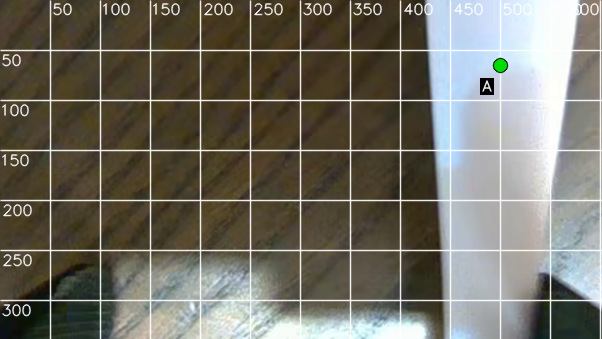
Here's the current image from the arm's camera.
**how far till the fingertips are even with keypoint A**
6 millimetres from the fingertips.

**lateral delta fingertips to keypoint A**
Roughly 29 millimetres to the right.

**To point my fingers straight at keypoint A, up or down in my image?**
Camera frame says up.

